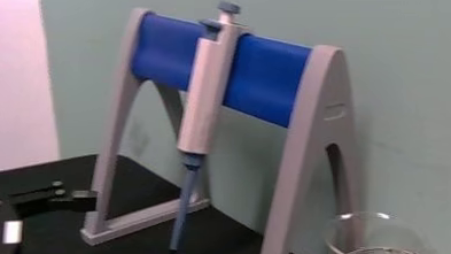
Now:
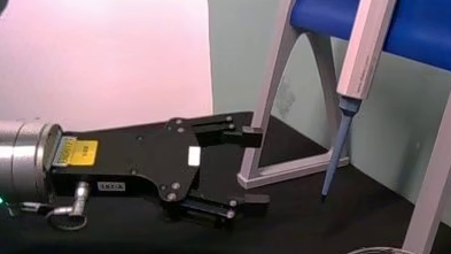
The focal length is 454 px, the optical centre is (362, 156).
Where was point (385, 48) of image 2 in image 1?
[224, 103]
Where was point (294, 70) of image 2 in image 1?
[146, 111]
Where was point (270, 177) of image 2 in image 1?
[118, 230]
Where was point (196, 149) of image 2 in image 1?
[15, 224]
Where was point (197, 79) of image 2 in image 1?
[36, 118]
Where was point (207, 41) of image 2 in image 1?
[45, 77]
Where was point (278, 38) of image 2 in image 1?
[118, 87]
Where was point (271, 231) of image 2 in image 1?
out of view
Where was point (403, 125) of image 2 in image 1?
[258, 167]
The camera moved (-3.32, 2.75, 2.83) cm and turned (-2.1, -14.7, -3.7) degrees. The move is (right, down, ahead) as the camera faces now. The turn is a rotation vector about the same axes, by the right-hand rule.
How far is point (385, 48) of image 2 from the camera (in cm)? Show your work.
Same point in image 1: (224, 103)
Lens distortion: small
Corrected for the turn = (224, 103) rotated by (2.1, 14.7, 3.7) degrees = (348, 84)
Shift in x = 348 - 385 = -37 px
Pixels from centre = 348 - 362 = -14 px
Depth = (focal length · move right - pixels from centre · move ahead) / shift = (454 · (-3.32) - (-14) · 2.83) / (-37) = (-1507.28 - (-39.62)) / (-37) = -1467.66 / (-37) = 39.7 cm
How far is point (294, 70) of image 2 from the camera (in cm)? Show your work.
Same point in image 1: (146, 111)
Lens distortion: small
Corrected for the turn = (146, 111) rotated by (2.1, 14.7, 3.7) degrees = (279, 89)
Shift in y = 89 - 70 = 19 px
Pixels from centre = 89 - 156 = -67 px
Depth = (focal length · move down - pixels from centre · move ahead) / shift = (454 · 2.75 - (-67) · 2.83) / 19 = (1248.5 - (-189.61)) / 19 = 1438.11 / 19 = 75.7 cm
